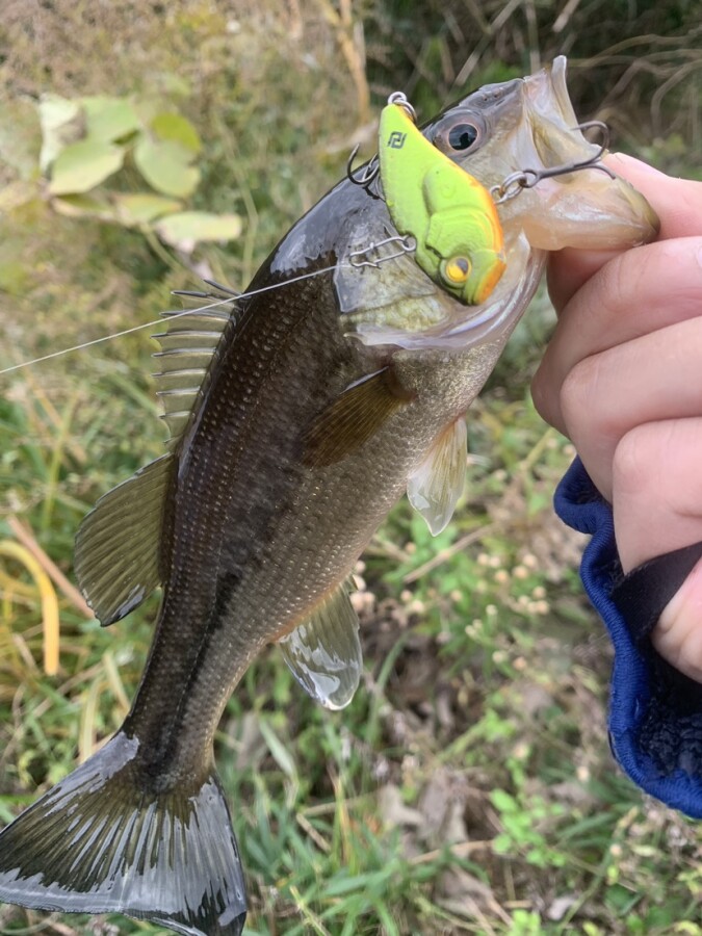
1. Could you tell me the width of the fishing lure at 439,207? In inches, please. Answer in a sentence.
The breadth of the fishing lure at 439,207 is about 1.0 in.
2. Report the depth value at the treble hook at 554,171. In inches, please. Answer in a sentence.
The z-distance from the camera to the treble hook at 554,171 is 8.6 in.
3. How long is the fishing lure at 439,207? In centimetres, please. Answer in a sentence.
Physically, the fishing lure at 439,207 is about 5.6 cm in length.
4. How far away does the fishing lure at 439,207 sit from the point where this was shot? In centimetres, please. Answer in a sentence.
The camera is separated from the fishing lure at 439,207 by 22.2 cm.
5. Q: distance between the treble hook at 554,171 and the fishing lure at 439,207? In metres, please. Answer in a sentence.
distance from the treble hook at 554,171 to the fishing lure at 439,207 is roughly 0.030 m
